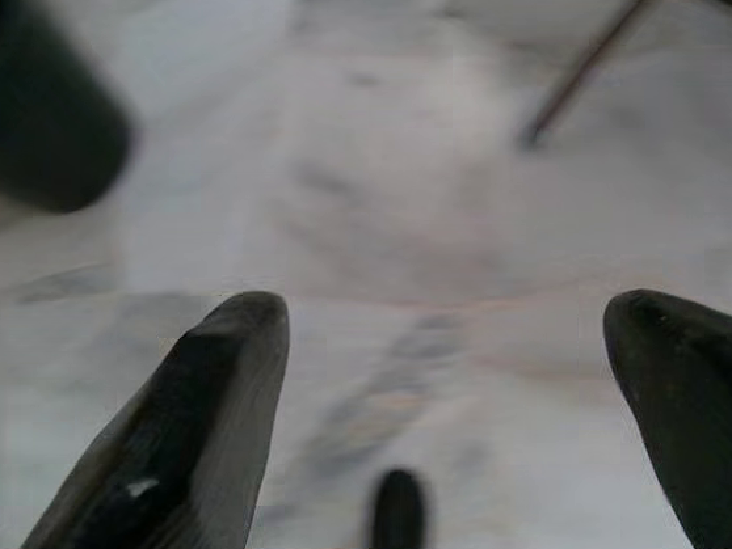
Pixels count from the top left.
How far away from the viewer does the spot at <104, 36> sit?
Close to 88cm.
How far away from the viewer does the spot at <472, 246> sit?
Close to 78cm.
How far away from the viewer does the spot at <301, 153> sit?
Close to 81cm.
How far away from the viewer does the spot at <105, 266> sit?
Close to 81cm.
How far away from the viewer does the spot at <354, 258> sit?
Close to 78cm.
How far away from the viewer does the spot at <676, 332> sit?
Close to 8cm.
